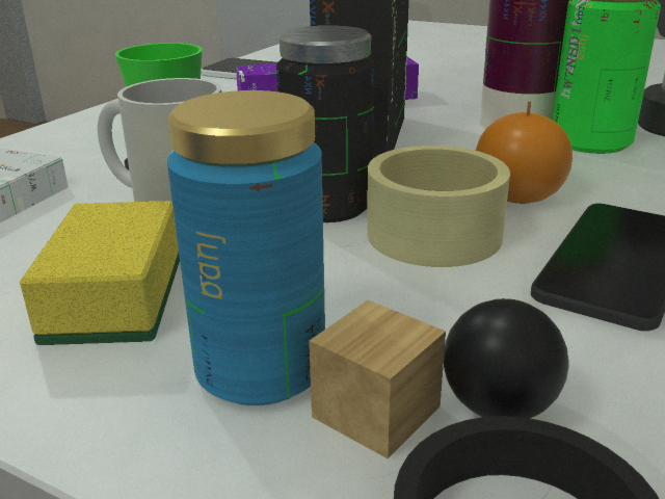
Q: Which is farther away in this picture, the phone at (x=609, y=268) or the jar at (x=249, y=240)?
A: The phone
Q: What depth would a depth sensor at the camera report for pixel (x=495, y=313) (centimetres)? Round it.
A: 29cm
Q: Depth-wise, pixel (x=168, y=233) or the cube at (x=376, y=375): which comes first?
A: The cube at (x=376, y=375)
Q: What's the as-the-crow-flies distance from pixel (x=495, y=313) to the cube at (x=376, y=375) (centimetres)? Round it.
A: 6cm
Q: Which sits closer to the camera, pixel (x=373, y=462) or pixel (x=404, y=125), in this frame?
A: Pixel (x=373, y=462)
